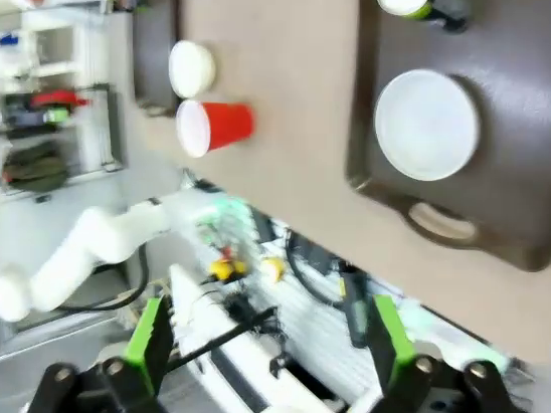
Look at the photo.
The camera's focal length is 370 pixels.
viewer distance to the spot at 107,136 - 381.5cm
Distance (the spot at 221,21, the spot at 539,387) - 161.2cm
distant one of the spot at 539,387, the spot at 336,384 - the spot at 539,387
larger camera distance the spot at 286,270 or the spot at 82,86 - the spot at 82,86
